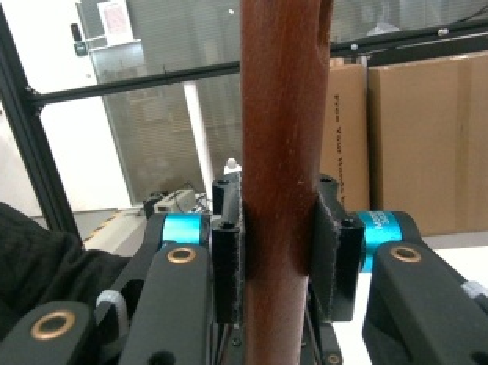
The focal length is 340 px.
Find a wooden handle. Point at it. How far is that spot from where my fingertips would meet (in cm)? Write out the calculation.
Where the fingertips would meet: pixel (263, 207), depth ≈ 11.2 cm
Wooden handle: pixel (284, 24), depth ≈ 7.2 cm
Forward = object depth − fingertip depth = 7.2 − 11.2 = -4.0 cm
Right of the fingertips ≈ 0.1 cm
Down from the fingertips ≈ -4.1 cm
Total distance = √(forward² + right² + down²) = √((-4.0)² + 0.1² + (-4.1)²) = 5.7 cm
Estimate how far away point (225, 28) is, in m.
2.440
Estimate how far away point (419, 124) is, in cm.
166.2
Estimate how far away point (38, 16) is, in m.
2.652
